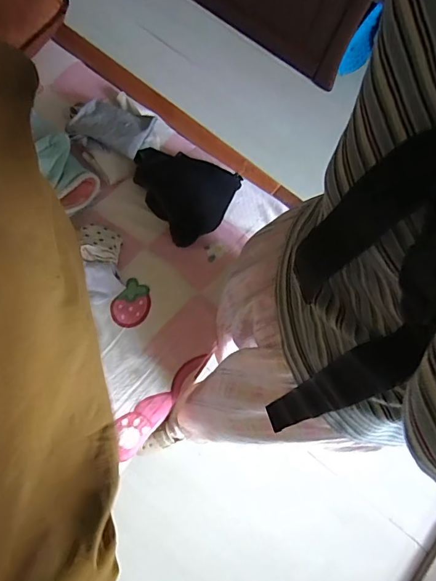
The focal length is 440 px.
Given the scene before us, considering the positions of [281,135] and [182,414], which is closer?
[182,414]

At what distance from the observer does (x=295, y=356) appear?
436 millimetres

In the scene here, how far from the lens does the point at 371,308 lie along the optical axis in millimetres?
320

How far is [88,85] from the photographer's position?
0.955 meters

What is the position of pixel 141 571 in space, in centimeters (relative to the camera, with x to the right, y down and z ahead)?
(-22.3, 78.5, 127.7)

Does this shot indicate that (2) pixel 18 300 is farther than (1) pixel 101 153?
No

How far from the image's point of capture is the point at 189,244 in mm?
885

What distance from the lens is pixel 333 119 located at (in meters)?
1.646

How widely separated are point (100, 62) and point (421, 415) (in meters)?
1.004

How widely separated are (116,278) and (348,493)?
0.964 m

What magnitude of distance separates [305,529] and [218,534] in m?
0.248

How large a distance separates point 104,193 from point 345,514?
1125mm

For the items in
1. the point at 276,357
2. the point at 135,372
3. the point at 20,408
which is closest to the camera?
the point at 20,408

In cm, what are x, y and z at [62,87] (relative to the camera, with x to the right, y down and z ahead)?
(-36.2, -47.3, 94.5)

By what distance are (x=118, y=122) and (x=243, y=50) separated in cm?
78.3

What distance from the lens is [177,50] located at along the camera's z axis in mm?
1374

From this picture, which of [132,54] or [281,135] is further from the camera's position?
[281,135]

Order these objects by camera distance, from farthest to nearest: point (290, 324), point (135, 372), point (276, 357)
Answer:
1. point (135, 372)
2. point (276, 357)
3. point (290, 324)

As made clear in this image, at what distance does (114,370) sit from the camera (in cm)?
83.6

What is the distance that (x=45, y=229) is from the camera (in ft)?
1.599

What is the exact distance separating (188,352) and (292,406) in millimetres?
393

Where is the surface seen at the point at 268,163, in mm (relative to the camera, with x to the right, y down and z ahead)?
(195, -510, 1719)

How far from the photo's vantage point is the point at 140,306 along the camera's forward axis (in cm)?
86.7
